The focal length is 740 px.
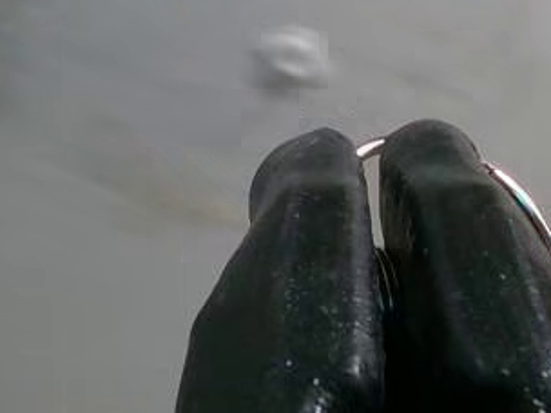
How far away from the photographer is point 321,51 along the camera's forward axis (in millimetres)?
588

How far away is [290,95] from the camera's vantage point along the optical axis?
1.939ft

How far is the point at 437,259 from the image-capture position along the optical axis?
66 mm

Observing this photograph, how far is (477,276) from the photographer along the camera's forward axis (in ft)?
0.207

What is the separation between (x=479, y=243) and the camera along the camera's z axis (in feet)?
0.215

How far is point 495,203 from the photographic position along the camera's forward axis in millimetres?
71

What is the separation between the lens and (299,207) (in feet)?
0.237

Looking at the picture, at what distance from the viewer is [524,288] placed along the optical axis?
6.2cm
